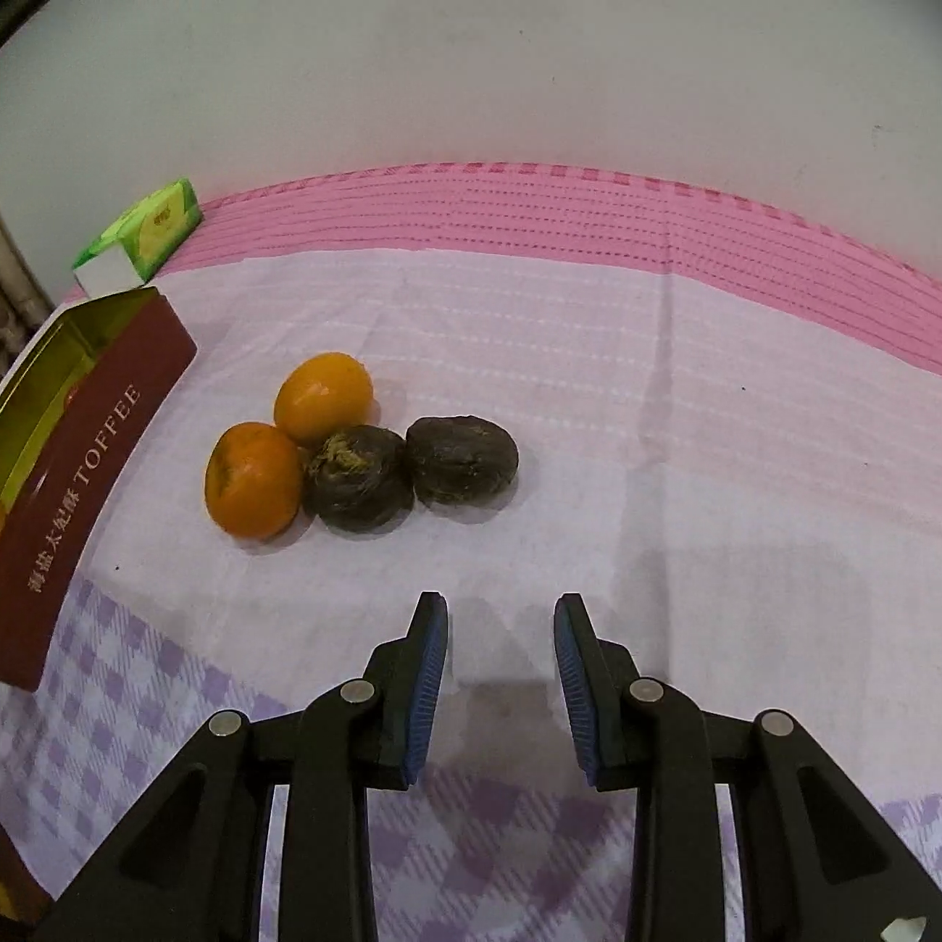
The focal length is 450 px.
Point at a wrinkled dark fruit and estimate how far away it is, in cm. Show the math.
Position in the image: (464, 459)
Endpoints: (409, 461), (518, 457)
Apparent size = sqrt((518 - 409)^2 + (461 - 457)^2) = 109 px
Actual size: about 3.5 cm
Distance = focal length * actual size / apparent size = 450 * 3.5 / 109 = 14.4 cm
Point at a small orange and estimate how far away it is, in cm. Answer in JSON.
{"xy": [254, 466], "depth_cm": 13.1}
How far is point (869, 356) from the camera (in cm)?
18.9
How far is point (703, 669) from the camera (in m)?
0.12
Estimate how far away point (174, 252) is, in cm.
31.8
